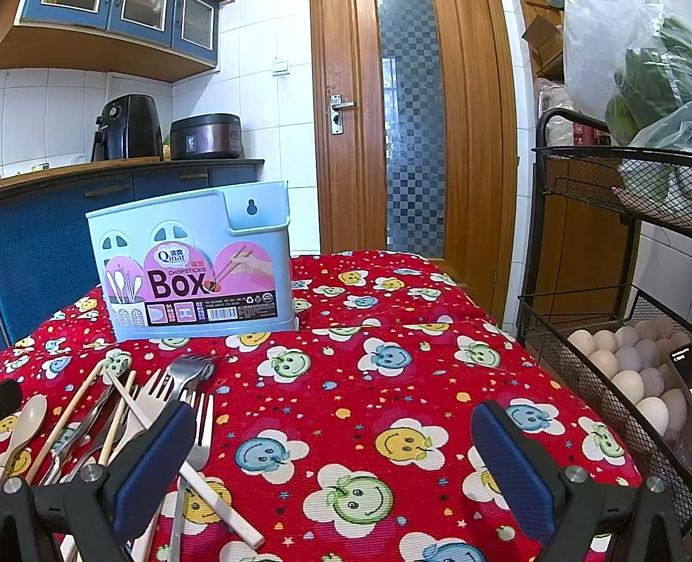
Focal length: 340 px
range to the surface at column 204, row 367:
0.21 metres
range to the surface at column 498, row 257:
1.36 metres
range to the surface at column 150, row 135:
0.96 metres
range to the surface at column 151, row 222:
0.24 metres
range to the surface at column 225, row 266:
0.26 metres
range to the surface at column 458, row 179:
1.31 metres
